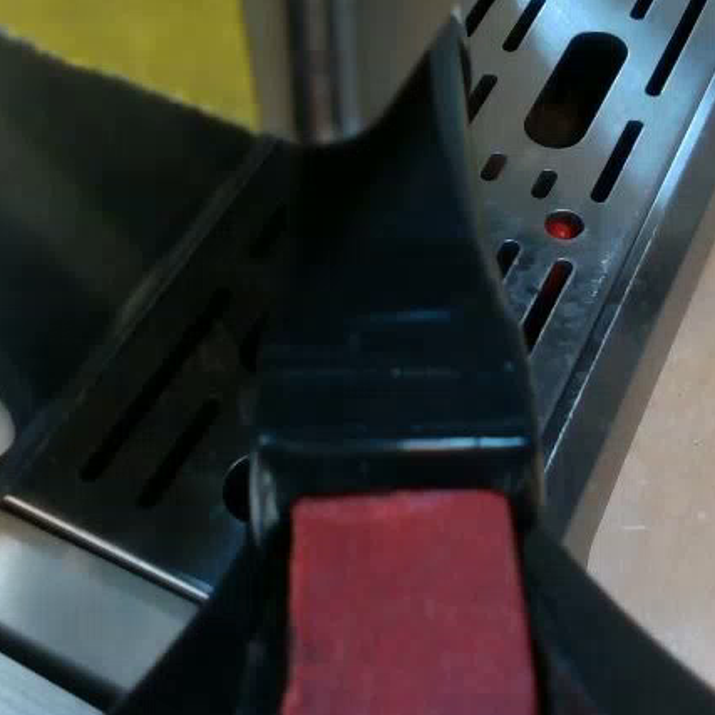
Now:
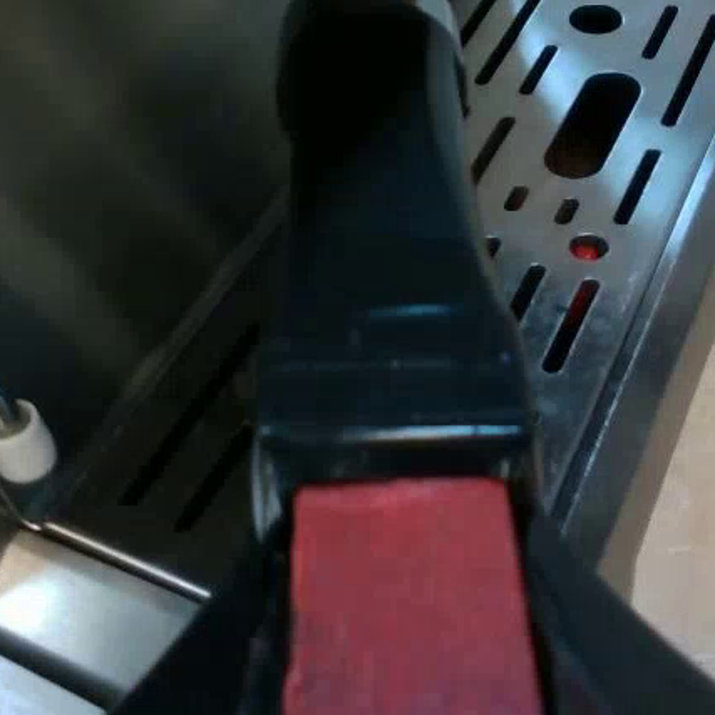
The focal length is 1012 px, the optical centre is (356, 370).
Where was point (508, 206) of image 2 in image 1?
[485, 175]
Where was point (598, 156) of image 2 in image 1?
[579, 125]
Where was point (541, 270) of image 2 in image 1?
[515, 247]
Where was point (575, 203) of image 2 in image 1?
[552, 175]
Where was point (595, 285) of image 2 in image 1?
[568, 267]
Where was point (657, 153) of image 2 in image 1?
[639, 125]
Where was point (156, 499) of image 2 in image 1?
[118, 475]
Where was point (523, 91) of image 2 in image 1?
[506, 47]
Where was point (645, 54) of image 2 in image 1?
[634, 14]
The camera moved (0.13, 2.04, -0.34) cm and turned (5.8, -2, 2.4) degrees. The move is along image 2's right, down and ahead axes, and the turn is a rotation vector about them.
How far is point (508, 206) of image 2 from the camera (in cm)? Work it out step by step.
In image 1: (485, 175)
Lens distortion: small
Corrected for the turn = (485, 175) rotated by (-5.8, 2, -2.4) degrees = (513, 273)
Shift in y = 273 - 206 = 67 px
Pixels from centre = 273 - 370 = -97 px
Depth = (focal length * move down - pixels from centre * move ahead) / shift = (1012 * 2.04 - (-97) * (-0.34)) / 67 = (2064.48 - 32.98) / 67 = 2031.5 / 67 = 30.3 cm
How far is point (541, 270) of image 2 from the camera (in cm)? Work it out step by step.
In image 1: (515, 247)
Lens distortion: small
Corrected for the turn = (515, 247) rotated by (-5.8, 2, -2.4) degrees = (547, 342)
Shift in y = 342 - 270 = 72 px
Pixels from centre = 342 - 370 = -28 px
Depth = (focal length * move down - pixels from centre * move ahead) / shift = (1012 * 2.04 - (-28) * (-0.34)) / 72 = (2064.48 - 9.52) / 72 = 2054.96 / 72 = 28.5 cm
